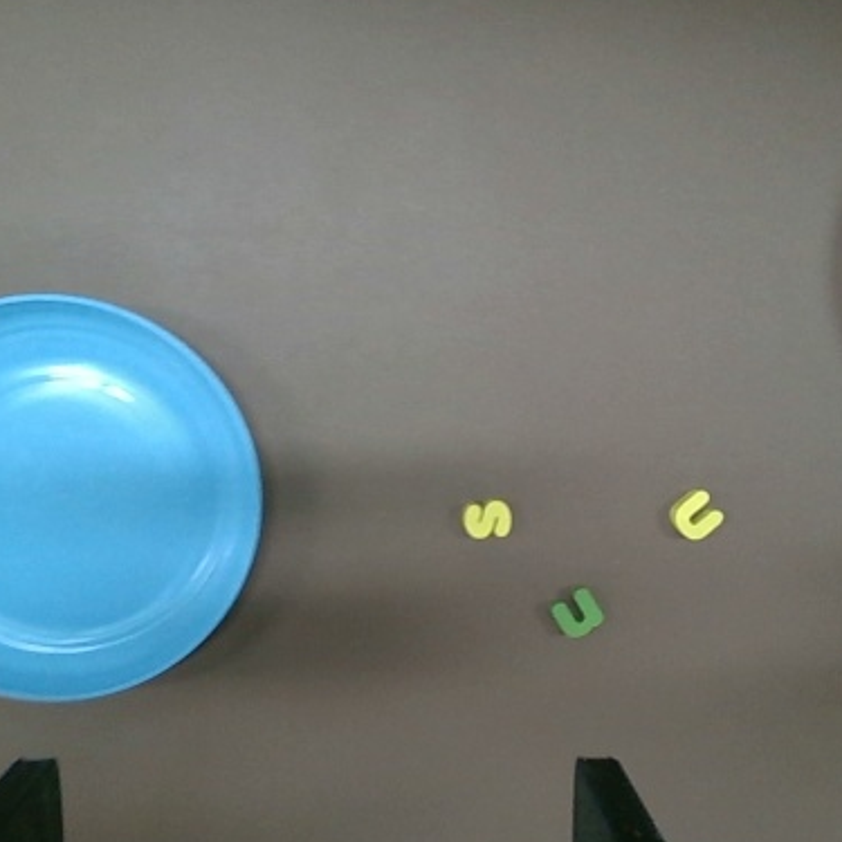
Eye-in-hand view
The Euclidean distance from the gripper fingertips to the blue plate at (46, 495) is 310 millimetres.
